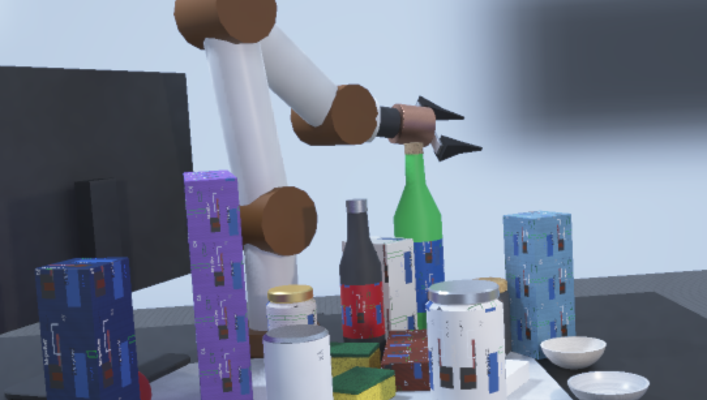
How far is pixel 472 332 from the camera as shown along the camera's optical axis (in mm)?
1012

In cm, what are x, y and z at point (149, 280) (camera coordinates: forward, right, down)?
(140.8, -30.8, 12.2)

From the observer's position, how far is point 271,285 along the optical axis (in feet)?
4.52

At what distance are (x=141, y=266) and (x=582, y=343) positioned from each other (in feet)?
2.14

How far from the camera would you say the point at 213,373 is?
102.7 centimetres

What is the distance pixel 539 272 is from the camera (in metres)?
1.25

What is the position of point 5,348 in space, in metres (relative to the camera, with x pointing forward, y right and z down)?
(1.540, -0.570, 0.244)

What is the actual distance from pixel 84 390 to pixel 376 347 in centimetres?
40.0

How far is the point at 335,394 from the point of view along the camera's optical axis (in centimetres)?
107.7

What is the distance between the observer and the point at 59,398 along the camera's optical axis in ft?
3.28

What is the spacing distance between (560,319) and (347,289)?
298 mm

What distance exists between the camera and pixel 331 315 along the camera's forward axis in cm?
163.0

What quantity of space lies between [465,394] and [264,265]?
1.497 ft

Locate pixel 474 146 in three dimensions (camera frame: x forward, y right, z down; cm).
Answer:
(165.9, 21.7, -9.6)

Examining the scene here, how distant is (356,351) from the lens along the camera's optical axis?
3.983 ft

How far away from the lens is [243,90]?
4.376ft
